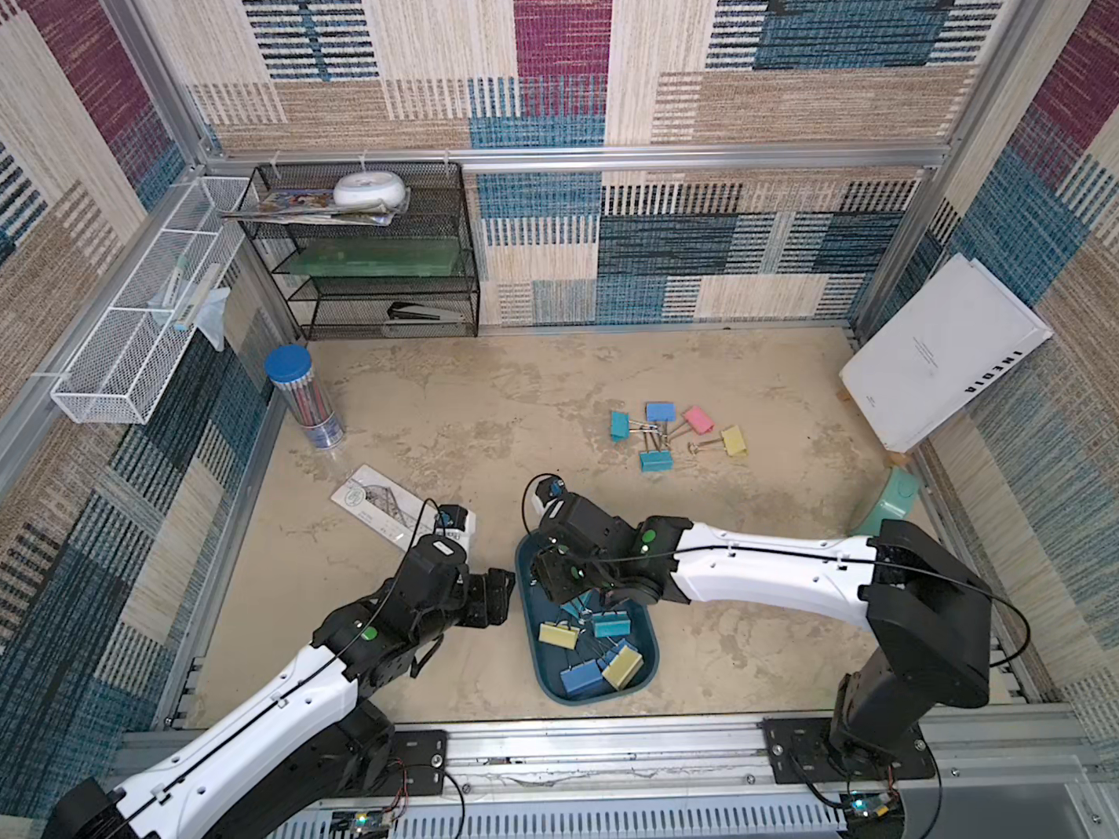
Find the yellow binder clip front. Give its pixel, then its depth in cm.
(620, 671), 78.9 cm
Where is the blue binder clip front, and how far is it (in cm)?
(580, 677), 80.3 cm
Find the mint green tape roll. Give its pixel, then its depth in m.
(902, 486), 0.849 m
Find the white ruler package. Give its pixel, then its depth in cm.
(393, 508), 97.5 cm
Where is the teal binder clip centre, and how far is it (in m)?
(648, 462), 1.019 m
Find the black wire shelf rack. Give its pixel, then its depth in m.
(367, 249), 1.086 m
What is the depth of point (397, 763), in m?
0.744
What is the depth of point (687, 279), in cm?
119.0
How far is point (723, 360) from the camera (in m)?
1.188
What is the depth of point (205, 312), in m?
0.791
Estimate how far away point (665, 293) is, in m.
1.217
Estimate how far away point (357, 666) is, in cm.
55.3
